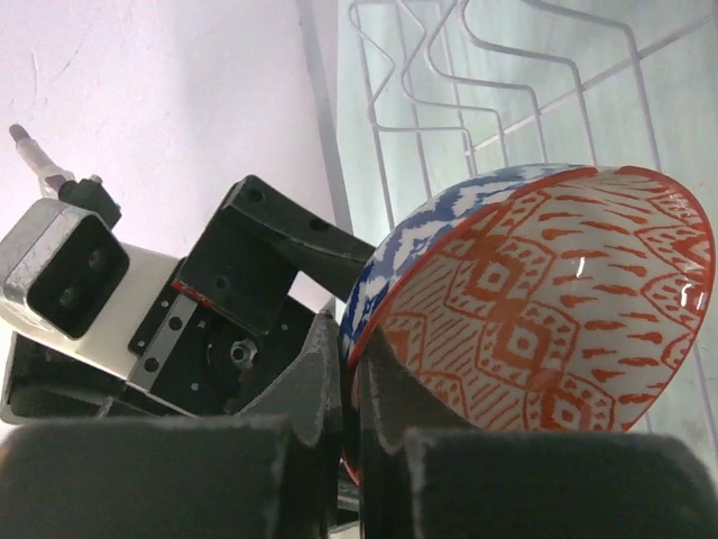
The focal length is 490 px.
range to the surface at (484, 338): 6.4 in.
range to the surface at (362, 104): 20.7 in.
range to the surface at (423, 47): 15.4 in.
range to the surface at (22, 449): 1.3 in.
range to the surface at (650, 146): 8.7 in.
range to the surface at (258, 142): 25.9 in.
